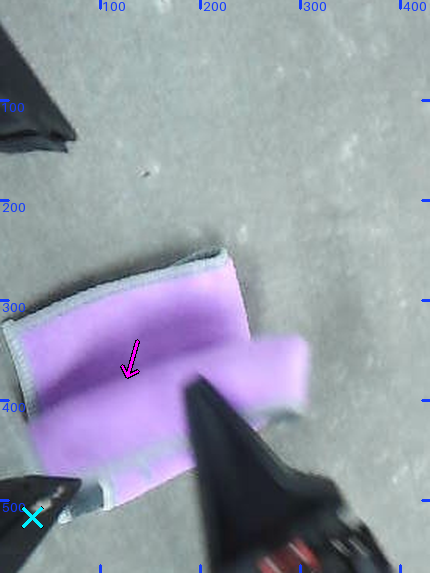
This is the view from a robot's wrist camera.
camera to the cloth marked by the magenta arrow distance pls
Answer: Maybe 34.5 centimetres.
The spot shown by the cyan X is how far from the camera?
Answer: Approximately 10.9 centimetres.
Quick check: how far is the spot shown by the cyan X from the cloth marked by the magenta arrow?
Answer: Estimated: 23.7 centimetres.
